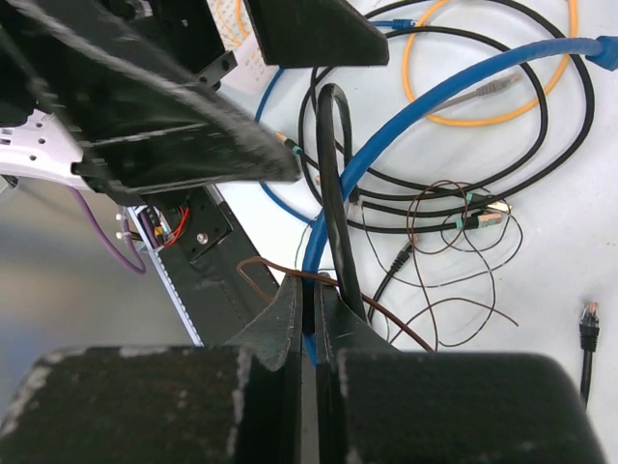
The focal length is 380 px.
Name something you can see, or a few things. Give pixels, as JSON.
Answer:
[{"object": "blue cable", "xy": [435, 96]}]

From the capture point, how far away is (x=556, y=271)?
34.9cm

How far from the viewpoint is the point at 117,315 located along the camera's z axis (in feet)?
1.675

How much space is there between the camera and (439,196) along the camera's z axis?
38.7 centimetres

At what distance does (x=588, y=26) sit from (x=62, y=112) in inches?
18.74

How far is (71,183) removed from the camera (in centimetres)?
37.7

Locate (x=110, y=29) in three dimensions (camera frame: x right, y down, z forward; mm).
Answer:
(-64, -64, 117)

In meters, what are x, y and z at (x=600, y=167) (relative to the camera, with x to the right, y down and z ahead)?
(0.272, -0.063, 0.353)

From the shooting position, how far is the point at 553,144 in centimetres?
37.0

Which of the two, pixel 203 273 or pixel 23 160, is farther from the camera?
pixel 203 273

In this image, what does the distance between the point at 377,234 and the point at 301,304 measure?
31.7 centimetres

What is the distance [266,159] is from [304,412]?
0.267 ft

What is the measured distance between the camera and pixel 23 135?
0.355 metres

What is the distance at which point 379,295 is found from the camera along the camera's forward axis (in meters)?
0.394

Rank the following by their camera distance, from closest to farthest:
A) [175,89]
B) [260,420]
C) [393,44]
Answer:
[260,420] → [175,89] → [393,44]

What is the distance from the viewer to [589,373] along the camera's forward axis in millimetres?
322

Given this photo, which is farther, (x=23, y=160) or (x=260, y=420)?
(x=23, y=160)

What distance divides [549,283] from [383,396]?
15.14 inches
